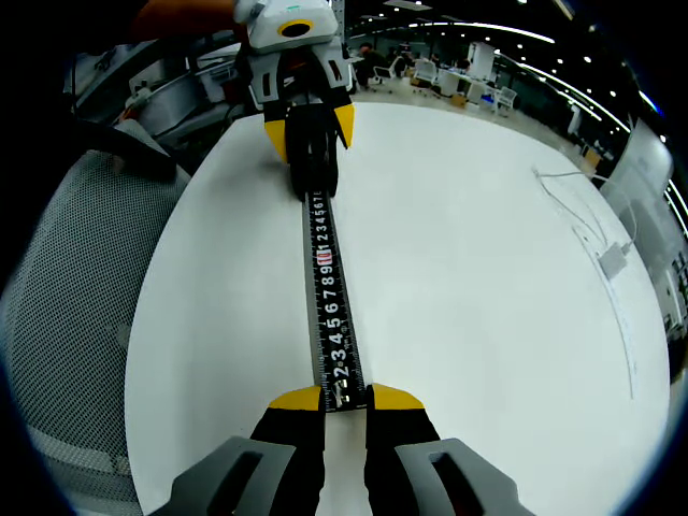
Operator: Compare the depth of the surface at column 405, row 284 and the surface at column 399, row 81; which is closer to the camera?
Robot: the surface at column 405, row 284
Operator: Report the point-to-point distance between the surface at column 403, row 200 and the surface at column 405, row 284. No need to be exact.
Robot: 9 cm
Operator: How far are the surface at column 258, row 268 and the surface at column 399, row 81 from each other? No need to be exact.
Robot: 479 cm
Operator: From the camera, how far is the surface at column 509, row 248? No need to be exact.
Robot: 18 cm
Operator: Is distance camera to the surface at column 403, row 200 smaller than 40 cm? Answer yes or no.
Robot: yes
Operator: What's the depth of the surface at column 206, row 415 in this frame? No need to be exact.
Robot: 11 cm
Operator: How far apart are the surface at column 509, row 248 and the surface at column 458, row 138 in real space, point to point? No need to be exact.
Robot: 23 cm
